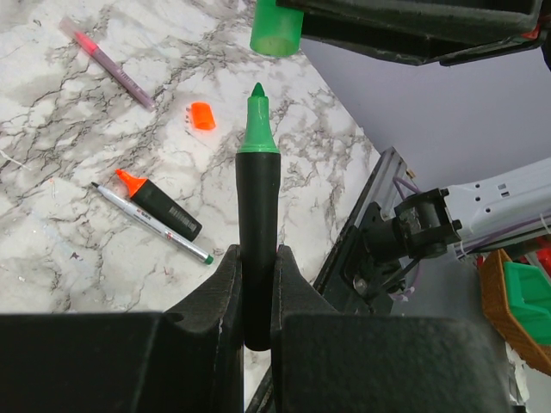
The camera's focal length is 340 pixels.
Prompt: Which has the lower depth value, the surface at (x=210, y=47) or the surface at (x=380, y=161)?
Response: The surface at (x=210, y=47) is closer.

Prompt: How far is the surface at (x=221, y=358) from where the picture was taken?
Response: It's roughly 75 millimetres from the lens.

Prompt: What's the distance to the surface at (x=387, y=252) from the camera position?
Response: 516 millimetres, roughly.

